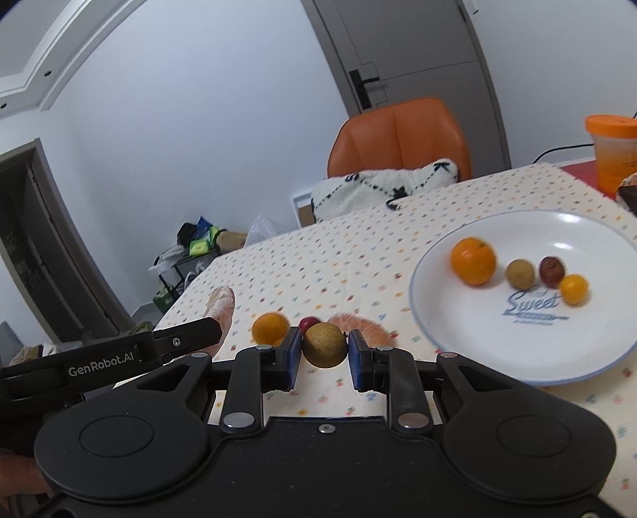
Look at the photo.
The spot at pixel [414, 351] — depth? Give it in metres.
From the viewpoint of this photo, the spot at pixel [414, 351] is 0.220 m away.
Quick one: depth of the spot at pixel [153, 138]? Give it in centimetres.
From the lens, the spot at pixel [153, 138] is about 168.4 cm away.
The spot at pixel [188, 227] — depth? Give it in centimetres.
The estimated depth of the spot at pixel [188, 227] from the camera is 185.7 cm.
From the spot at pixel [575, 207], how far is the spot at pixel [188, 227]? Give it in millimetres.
A string stretched from the spot at pixel [575, 207] to the spot at pixel [188, 227] would measure 2030 mm.
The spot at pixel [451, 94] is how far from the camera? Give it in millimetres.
The distance from the camera to the spot at pixel [451, 94] is 1381 mm.
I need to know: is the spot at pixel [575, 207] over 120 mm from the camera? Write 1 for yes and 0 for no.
1
